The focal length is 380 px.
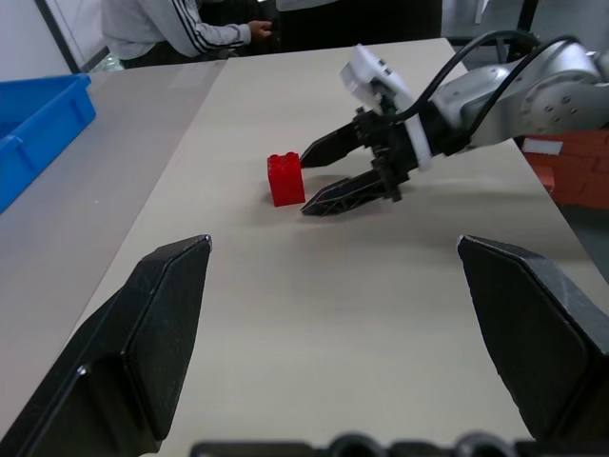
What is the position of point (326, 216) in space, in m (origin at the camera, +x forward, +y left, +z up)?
(0.337, -0.020, 0.012)

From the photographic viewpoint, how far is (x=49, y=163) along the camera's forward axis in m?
0.482

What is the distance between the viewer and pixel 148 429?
0.068 m

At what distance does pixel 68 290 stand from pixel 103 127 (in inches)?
12.85

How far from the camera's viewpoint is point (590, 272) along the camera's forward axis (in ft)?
0.860

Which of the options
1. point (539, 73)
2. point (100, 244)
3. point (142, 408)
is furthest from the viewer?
point (100, 244)

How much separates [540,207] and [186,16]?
1.004 m

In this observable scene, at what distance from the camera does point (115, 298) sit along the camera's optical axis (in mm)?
67

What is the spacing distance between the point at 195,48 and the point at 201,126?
65.4cm

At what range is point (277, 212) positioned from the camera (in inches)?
13.77

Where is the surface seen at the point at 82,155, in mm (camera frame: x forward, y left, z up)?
(496, 294, 99)

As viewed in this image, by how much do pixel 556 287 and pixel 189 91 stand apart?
62.7cm

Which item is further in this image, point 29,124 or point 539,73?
point 29,124

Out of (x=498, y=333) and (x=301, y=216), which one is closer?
(x=498, y=333)

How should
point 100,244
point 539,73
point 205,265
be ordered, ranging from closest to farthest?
point 205,265 → point 539,73 → point 100,244

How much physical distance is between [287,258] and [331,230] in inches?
1.81

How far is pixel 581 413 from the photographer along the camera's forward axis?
0.062 meters

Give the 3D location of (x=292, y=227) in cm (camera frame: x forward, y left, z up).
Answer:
(33.3, 1.0, 0.3)

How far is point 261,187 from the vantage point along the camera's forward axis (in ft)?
1.255

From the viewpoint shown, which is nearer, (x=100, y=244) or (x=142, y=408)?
(x=142, y=408)

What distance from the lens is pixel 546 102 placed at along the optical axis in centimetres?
26.7

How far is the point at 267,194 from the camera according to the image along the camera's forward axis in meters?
0.373

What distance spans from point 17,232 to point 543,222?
0.499m
